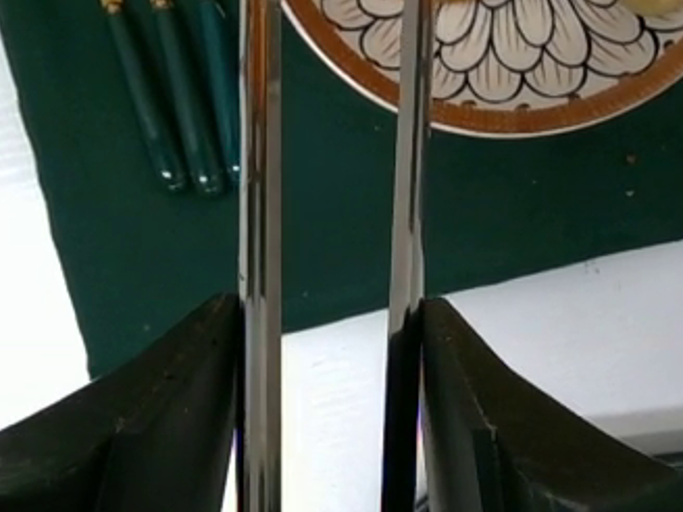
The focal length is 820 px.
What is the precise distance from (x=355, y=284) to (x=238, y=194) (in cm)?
6.3

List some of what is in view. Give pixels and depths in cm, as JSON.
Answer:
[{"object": "patterned plate", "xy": [550, 50], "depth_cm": 32.9}]

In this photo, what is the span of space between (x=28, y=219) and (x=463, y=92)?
0.198 metres

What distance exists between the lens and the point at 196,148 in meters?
0.344

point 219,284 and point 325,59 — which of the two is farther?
point 219,284

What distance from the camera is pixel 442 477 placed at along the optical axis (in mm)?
110

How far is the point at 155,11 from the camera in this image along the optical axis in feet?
1.120

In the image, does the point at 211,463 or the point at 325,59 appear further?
the point at 325,59

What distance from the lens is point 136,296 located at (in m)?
0.356

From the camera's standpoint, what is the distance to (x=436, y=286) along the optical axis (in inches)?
13.84

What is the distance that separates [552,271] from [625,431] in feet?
0.257

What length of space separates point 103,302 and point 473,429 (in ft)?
0.965

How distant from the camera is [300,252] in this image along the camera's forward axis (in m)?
0.352

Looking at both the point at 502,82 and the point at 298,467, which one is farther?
the point at 298,467

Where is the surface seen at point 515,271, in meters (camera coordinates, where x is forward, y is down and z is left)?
(0.350, 0.006, -0.074)

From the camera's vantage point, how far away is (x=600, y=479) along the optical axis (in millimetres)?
70

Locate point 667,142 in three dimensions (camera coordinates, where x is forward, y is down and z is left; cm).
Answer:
(34.0, -4.8, -13.8)

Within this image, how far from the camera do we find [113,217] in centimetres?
35.3
